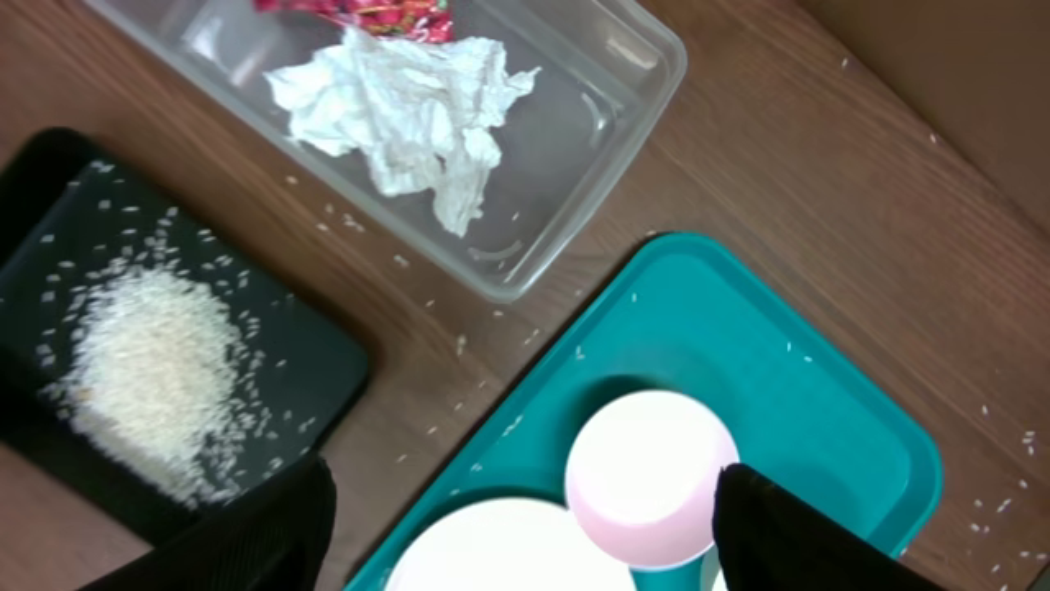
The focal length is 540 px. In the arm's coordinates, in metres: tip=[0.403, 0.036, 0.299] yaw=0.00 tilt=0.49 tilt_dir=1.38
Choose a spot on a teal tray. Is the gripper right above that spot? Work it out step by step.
Teal tray: at (686, 329)
Where the gripper would land: (484, 350)
Offset right in the picture ≈ 0.155 m
Offset up in the picture ≈ 0.017 m
Picture right, in the arm's axes = (cos(yaw), sin(yaw)) = (cos(0.00), sin(0.00)) = (1.000, 0.000)
Picture up, in the arm's axes = (-sin(yaw), cos(yaw)) = (0.000, 1.000)
Move = offset right × picture right + offset up × picture up = 0.155 × (1.000, 0.000) + 0.017 × (0.000, 1.000) = (0.155, 0.017) m
New position = tip + move = (0.403, 0.036) + (0.155, 0.017) = (0.558, 0.053) m
Distance to move = √(0.155² + 0.017²) = 0.156 m
Lined up (within 0.02 m)? 0.156 ≥ 0.02, so no
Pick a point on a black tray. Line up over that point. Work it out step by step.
Black tray: at (63, 174)
Where the gripper would land: (484, 350)
Offset right in the picture ≈ -0.297 m
Offset up in the picture ≈ 0.121 m
Picture right, in the arm's axes = (cos(yaw), sin(yaw)) = (cos(0.00), sin(0.00)) = (1.000, 0.000)
Picture up, in the arm's axes = (-sin(yaw), cos(yaw)) = (0.000, 1.000)
Move = offset right × picture right + offset up × picture up = -0.297 × (1.000, 0.000) + 0.121 × (0.000, 1.000) = (-0.297, 0.121) m
New position = tip + move = (0.403, 0.036) + (-0.297, 0.121) = (0.106, 0.157) m
Distance to move = √((-0.297)² + 0.121²) = 0.321 m
Lined up to begin with (within 0.02 m)? 0.321 ≥ 0.02, so no
